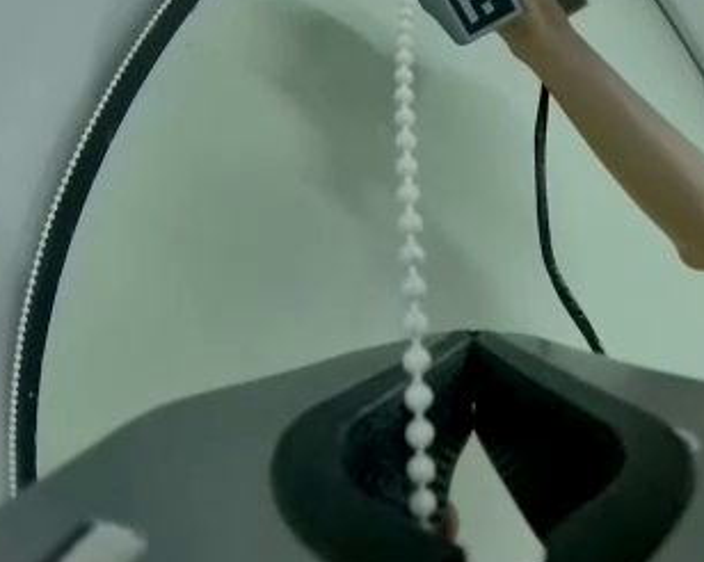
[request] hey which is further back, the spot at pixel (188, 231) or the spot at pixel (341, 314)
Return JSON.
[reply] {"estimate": "spot at pixel (341, 314)"}
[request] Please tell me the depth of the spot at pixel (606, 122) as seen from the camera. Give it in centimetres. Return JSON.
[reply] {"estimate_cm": 19.6}
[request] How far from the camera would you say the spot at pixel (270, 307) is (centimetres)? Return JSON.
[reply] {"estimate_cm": 28.2}
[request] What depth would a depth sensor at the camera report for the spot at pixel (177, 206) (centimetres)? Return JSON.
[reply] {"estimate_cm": 25.4}
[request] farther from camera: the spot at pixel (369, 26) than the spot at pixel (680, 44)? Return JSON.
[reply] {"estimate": false}
